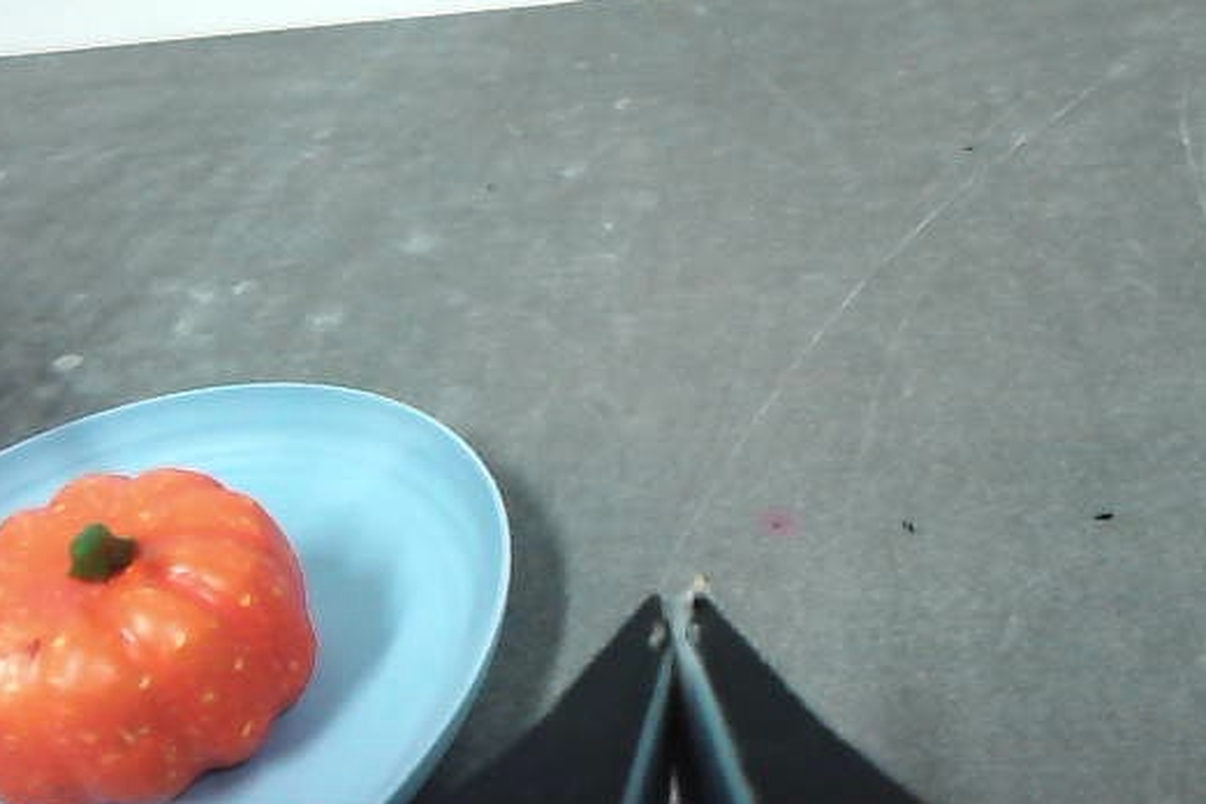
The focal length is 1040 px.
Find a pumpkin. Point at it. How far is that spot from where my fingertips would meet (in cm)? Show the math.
Where the fingertips would meet: pixel (674, 621), depth: about 13.4 cm
Pumpkin: pixel (114, 636), depth: about 21.6 cm
Ahead = object depth - fingertip depth = 21.6 - 13.4 = 8.2 cm
Right of the fingertips: about -11.5 cm
Down from the fingertips: about 1.8 cm
Total distance = sqrt(ahead^2 + right^2 + down^2) = sqrt(8.2^2 + (-11.5)^2 + 1.8^2) = 14.2 cm
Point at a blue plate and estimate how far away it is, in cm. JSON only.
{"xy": [415, 496], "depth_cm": 31.2}
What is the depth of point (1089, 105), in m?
0.50
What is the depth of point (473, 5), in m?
0.74
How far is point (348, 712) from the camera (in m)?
0.26
